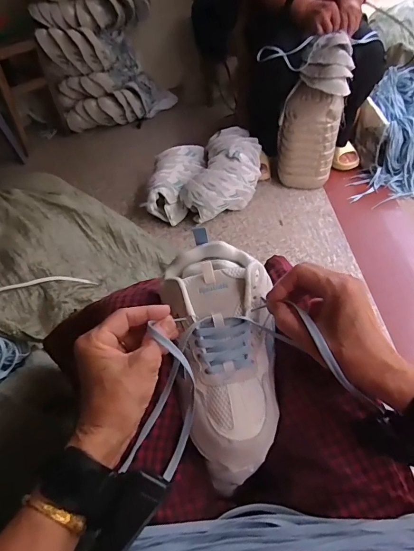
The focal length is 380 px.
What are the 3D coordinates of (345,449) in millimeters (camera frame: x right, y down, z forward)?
(132, 166, 359)

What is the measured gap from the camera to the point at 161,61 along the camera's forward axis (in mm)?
1879

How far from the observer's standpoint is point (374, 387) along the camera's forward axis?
1.052 ft

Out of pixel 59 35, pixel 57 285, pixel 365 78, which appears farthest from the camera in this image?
pixel 59 35

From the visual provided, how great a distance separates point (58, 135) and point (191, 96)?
2.150ft

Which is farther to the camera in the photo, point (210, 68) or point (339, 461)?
point (210, 68)

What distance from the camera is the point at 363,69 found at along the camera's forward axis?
1.15 meters

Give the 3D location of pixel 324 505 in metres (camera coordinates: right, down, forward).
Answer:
(0.106, 0.208, 0.341)

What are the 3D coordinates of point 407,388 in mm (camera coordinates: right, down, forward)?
(166, 93, 312)

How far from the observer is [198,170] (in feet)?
4.13

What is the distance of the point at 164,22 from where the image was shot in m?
1.76

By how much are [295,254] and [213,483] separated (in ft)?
2.62

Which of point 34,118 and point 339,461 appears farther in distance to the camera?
point 34,118

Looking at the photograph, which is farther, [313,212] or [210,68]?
[210,68]

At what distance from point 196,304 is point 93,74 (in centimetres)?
153.9

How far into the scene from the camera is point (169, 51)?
184.3cm

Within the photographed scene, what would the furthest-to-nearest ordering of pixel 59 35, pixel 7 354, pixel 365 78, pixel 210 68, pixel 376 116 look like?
pixel 210 68 → pixel 59 35 → pixel 376 116 → pixel 365 78 → pixel 7 354

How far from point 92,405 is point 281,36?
1.25 metres

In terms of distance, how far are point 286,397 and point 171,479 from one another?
13.9cm

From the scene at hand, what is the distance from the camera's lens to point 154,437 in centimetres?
37.4

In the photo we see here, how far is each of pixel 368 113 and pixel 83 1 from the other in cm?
113.1

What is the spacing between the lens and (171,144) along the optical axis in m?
1.63

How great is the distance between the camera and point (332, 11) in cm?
101.6
